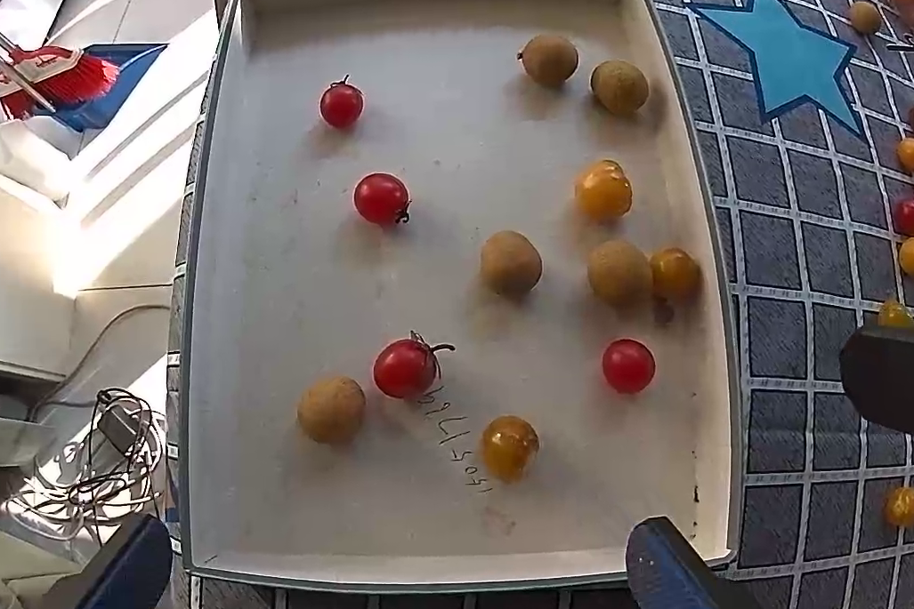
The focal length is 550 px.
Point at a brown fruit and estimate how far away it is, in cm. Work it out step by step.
Location: (334, 405)
Opposite edges: (297, 410), (364, 410)
Apparent size = 364 - 297 = 67 px
Physical size ≈ 2.5 cm
Distance = focal length × physical size / apparent size = 550 × 2.5 / 67 = 20.5 cm
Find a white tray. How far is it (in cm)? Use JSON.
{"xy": [299, 289], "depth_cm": 23.4}
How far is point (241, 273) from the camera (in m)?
0.238
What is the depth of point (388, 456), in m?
0.220
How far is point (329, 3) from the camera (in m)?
0.257
